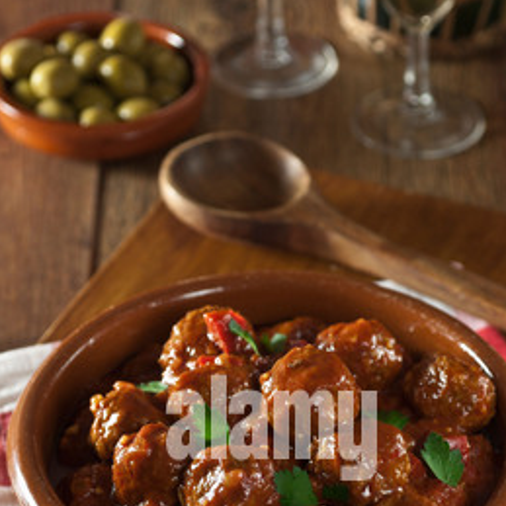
[request] If you measured straight from pixel <424, 206> to the glass stem at <419, 73> with a ruler, what would you get?
[reply] 15.6 centimeters
[request] Estimate the distance from the camera to the glass stem at <419, 73>.
[reply] 112.8 centimeters
[request] Assess if pixel <118, 493> is at a larger distance from the camera than pixel <424, 206>.
[reply] no
[request] What's the spatial distance between pixel <297, 376> and pixel <124, 208>?
[reply] 35.4 centimeters
